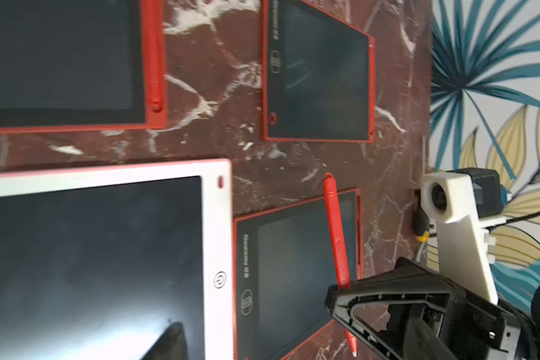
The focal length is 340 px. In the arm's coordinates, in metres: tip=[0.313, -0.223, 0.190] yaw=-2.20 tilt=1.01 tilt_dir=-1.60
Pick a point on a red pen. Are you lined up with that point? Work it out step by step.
Red pen: at (331, 197)
Going straight down, the gripper lands at: (69, 243)
Error right in the image ~ 0.120 m
Error up in the image ~ 0.020 m
Image right, in the arm's axes = (cos(yaw), sin(yaw)) = (cos(-2.20), sin(-2.20)) = (-0.589, -0.808)
Image up, in the arm's axes = (-sin(yaw), cos(yaw)) = (0.808, -0.589)
Move = error right * image right + error up * image up = 0.120 * (-0.589, -0.808) + 0.020 * (0.808, -0.589) = (-0.055, -0.109) m
Target = tip + move = (0.313, -0.223) + (-0.055, -0.109) = (0.258, -0.332) m
Distance to move = sqrt((-0.055)**2 + (-0.109)**2) = 0.122 m
Lined up (within 0.02 m)? 0.122 >= 0.02, so no
